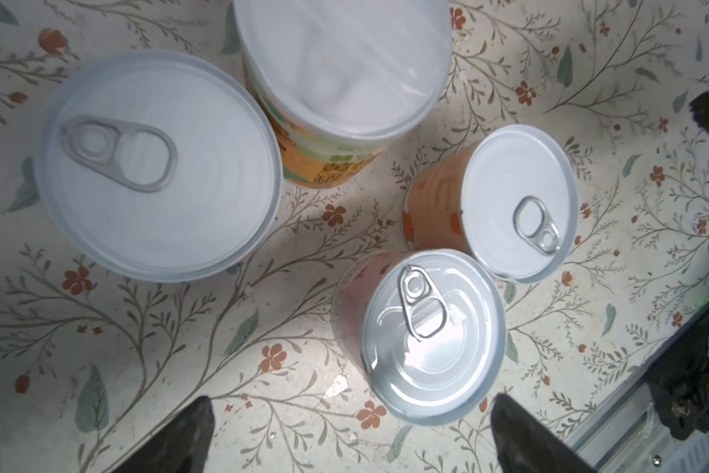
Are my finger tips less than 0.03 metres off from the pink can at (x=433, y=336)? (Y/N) N
